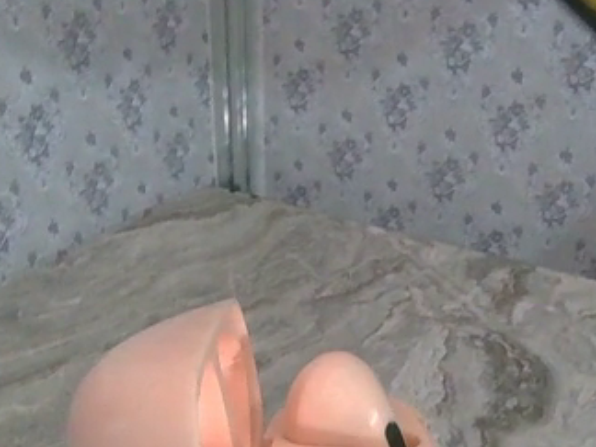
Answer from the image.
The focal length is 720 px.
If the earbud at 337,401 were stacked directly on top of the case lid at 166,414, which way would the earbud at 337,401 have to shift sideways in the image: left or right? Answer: left
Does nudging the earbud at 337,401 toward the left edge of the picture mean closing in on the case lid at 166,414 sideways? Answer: yes
